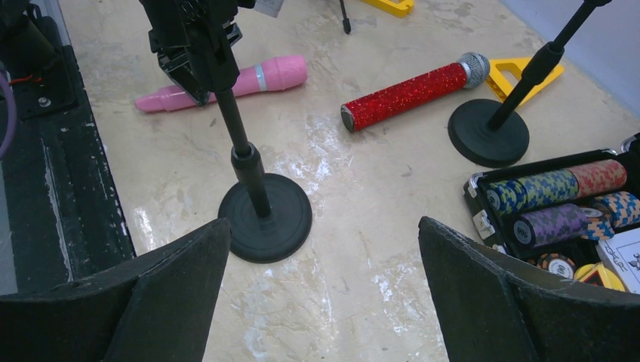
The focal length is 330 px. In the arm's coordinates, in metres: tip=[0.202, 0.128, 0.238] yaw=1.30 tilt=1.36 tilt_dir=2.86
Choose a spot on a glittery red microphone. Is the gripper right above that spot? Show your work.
Glittery red microphone: pixel (392, 101)
Where the gripper would land: (315, 322)
Offset right in the picture ≈ 0.099 m
Offset up in the picture ≈ 0.269 m
Picture right, in the arm's axes = (cos(yaw), sin(yaw)) = (cos(1.30), sin(1.30)) = (0.267, 0.964)
Picture up, in the arm's axes = (-sin(yaw), cos(yaw)) = (-0.964, 0.267)
Move = offset right × picture right + offset up × picture up = 0.099 × (0.267, 0.964) + 0.269 × (-0.964, 0.267) = (-0.233, 0.167) m
Target = tip + move = (0.202, 0.128) + (-0.233, 0.167) = (-0.031, 0.295) m
Distance to move = √((-0.233)² + 0.167²) = 0.287 m
Lined up (within 0.02 m)? 0.287 ≥ 0.02, so no
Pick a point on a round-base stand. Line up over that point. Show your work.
Round-base stand: pixel (494, 148)
Where the gripper would land: (315, 322)
Offset right in the picture ≈ 0.234 m
Offset up in the picture ≈ 0.210 m
Picture right, in the arm's axes = (cos(yaw), sin(yaw)) = (cos(1.30), sin(1.30)) = (0.267, 0.964)
Picture up, in the arm's axes = (-sin(yaw), cos(yaw)) = (-0.964, 0.267)
Move = offset right × picture right + offset up × picture up = 0.234 × (0.267, 0.964) + 0.210 × (-0.964, 0.267) = (-0.140, 0.282) m
Target = tip + move = (0.202, 0.128) + (-0.140, 0.282) = (0.062, 0.410) m
Distance to move = √((-0.140)² + 0.282²) = 0.315 m
Lined up before moving (within 0.02 m)? 0.315 ≥ 0.02, so no
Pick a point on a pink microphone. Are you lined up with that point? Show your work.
Pink microphone: pixel (278, 73)
Where the gripper would land: (315, 322)
Offset right in the picture ≈ -0.055 m
Offset up in the picture ≈ 0.316 m
Picture right, in the arm's axes = (cos(yaw), sin(yaw)) = (cos(1.30), sin(1.30)) = (0.267, 0.964)
Picture up, in the arm's axes = (-sin(yaw), cos(yaw)) = (-0.964, 0.267)
Move = offset right × picture right + offset up × picture up = -0.055 × (0.267, 0.964) + 0.316 × (-0.964, 0.267) = (-0.319, 0.031) m
Target = tip + move = (0.202, 0.128) + (-0.319, 0.031) = (-0.117, 0.159) m
Distance to move = √((-0.319)² + 0.031²) = 0.321 m
Lined up (within 0.02 m)? 0.321 ≥ 0.02, so no
